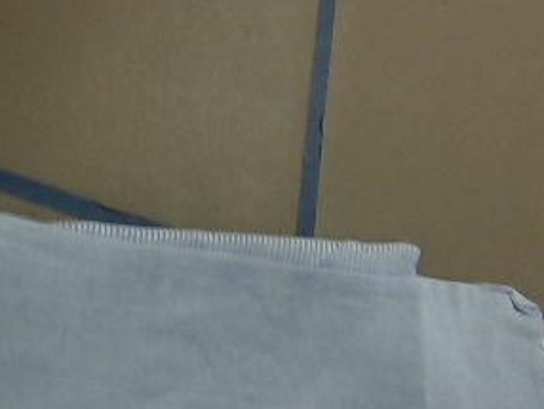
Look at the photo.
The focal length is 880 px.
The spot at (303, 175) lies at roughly 17.0in from the camera.
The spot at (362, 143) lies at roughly 18.0in from the camera.
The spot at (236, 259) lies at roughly 15.2in from the camera.
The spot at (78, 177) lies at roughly 14.6in from the camera.
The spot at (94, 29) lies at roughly 15.7in from the camera.
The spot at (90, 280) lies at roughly 13.8in from the camera.
